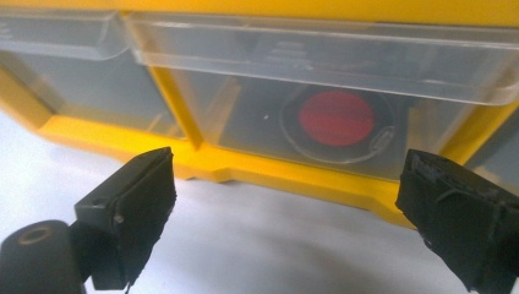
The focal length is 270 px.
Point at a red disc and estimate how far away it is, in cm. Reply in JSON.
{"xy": [336, 113], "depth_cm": 10.1}
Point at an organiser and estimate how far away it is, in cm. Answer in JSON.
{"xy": [65, 54], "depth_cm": 10.4}
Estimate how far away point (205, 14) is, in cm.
7.9
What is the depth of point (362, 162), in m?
0.12
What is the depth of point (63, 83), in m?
0.15
